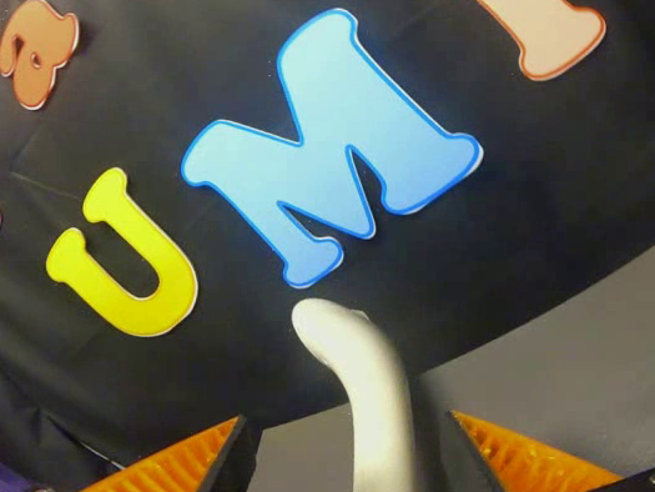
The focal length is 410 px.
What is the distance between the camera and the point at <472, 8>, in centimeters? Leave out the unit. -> 40.6
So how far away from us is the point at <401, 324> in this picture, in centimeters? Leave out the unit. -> 59.7
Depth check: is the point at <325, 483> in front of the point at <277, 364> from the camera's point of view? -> yep
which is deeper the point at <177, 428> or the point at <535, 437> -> point at <177, 428>
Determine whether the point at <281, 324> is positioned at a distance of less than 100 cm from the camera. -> yep
